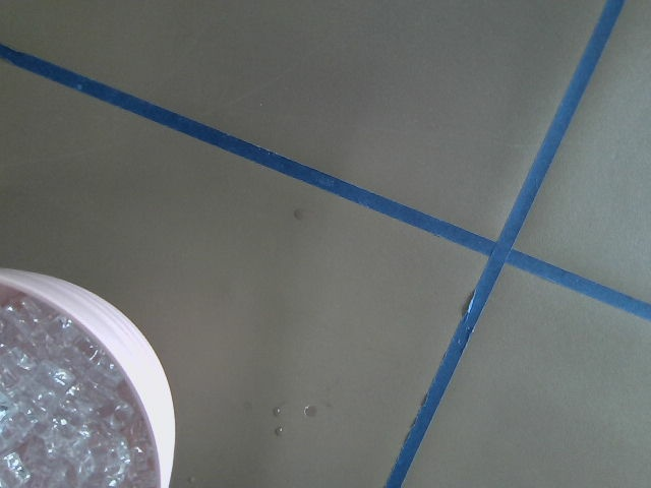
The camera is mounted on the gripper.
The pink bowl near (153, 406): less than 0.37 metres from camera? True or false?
true
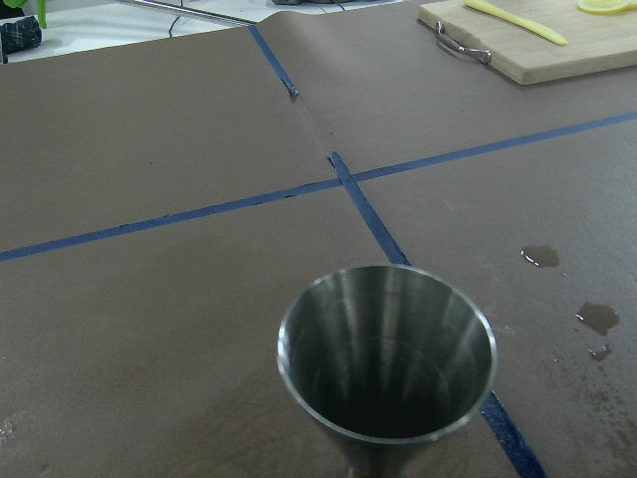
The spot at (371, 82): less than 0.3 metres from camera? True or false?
false
